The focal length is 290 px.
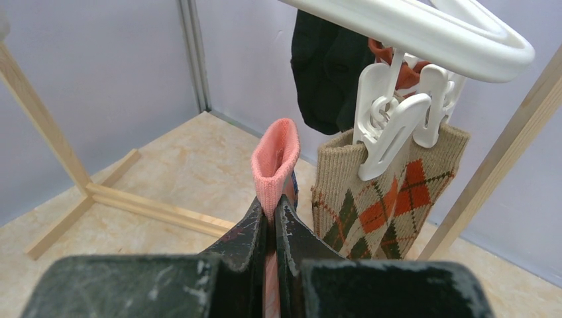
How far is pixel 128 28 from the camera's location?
592 millimetres

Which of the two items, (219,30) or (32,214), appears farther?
(219,30)

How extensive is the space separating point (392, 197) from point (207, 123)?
23.97 inches

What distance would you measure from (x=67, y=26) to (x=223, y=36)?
297 millimetres

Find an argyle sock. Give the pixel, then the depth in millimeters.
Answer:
[384, 199], 241 millimeters

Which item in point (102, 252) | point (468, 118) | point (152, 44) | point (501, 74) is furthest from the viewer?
point (152, 44)

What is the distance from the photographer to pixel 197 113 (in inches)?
33.56

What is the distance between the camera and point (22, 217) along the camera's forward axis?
52.6 centimetres

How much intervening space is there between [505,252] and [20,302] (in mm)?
785

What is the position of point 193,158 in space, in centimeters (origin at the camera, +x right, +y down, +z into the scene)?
(-20.2, -0.5, 66.2)

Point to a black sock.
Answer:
[328,73]

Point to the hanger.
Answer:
(424,33)

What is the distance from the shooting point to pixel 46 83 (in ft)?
1.720

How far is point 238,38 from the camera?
636 millimetres

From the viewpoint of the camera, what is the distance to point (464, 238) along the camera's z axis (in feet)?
1.723

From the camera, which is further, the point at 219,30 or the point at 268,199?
the point at 219,30

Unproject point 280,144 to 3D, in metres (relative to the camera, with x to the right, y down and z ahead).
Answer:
(0.000, -0.009, 0.161)

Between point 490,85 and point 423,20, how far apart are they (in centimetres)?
37.2

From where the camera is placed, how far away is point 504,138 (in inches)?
9.86

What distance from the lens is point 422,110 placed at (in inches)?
7.07
